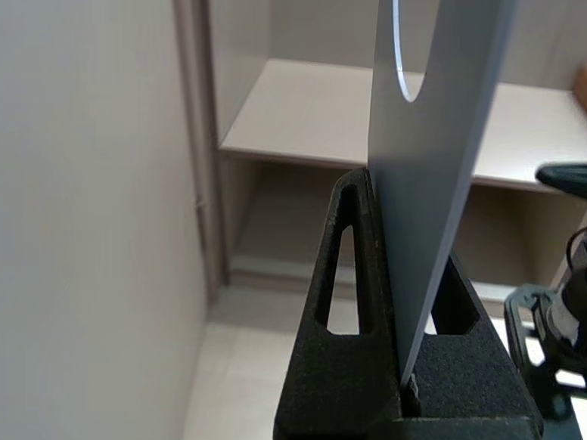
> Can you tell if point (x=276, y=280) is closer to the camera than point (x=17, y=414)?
nope
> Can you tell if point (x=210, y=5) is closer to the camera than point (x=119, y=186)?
nope
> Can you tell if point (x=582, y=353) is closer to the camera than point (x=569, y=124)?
yep
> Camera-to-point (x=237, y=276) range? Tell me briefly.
Roughly 1.204 m.
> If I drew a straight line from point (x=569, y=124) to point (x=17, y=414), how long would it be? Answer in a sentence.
It's about 1.185 m.
